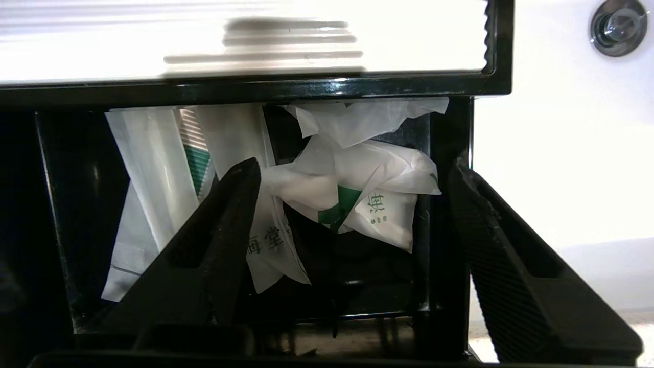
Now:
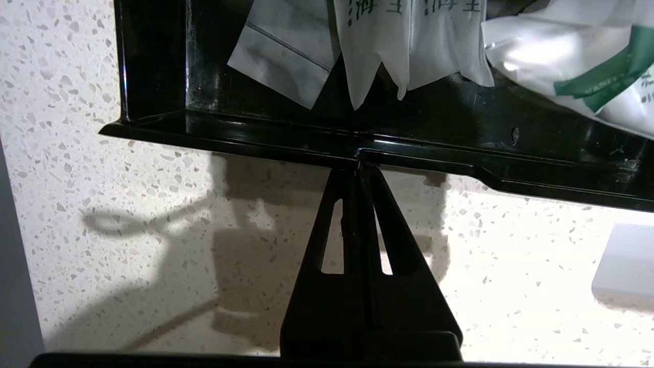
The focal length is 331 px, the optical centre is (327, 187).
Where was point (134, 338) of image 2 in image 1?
out of view
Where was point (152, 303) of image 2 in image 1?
out of view
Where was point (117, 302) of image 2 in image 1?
out of view
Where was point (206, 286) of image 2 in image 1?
out of view
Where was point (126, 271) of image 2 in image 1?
out of view
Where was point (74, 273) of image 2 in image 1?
out of view
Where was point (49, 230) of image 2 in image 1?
out of view
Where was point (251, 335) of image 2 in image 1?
out of view
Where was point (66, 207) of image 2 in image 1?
out of view
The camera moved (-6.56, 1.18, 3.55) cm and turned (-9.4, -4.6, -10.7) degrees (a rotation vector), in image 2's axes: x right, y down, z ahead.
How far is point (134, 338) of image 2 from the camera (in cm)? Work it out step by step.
Same point in image 1: out of view, so can't triangulate
Depth: about 20.6 cm
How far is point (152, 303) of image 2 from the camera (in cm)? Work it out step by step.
Same point in image 1: out of view, so can't triangulate
Depth: about 19.7 cm
